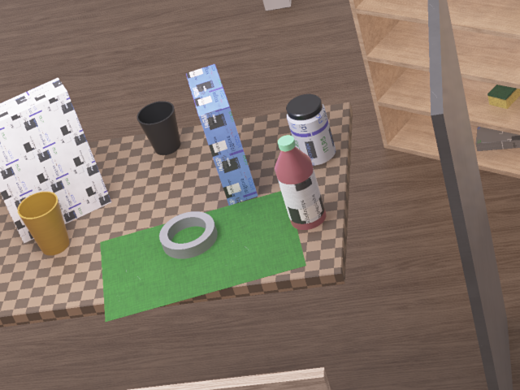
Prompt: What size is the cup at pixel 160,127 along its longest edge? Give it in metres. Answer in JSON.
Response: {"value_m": 0.11}

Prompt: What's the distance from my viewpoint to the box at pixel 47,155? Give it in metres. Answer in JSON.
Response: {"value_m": 2.68}

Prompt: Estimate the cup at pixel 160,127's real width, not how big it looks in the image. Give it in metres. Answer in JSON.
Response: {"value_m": 0.07}

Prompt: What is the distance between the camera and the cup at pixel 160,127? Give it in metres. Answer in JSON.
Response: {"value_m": 2.82}

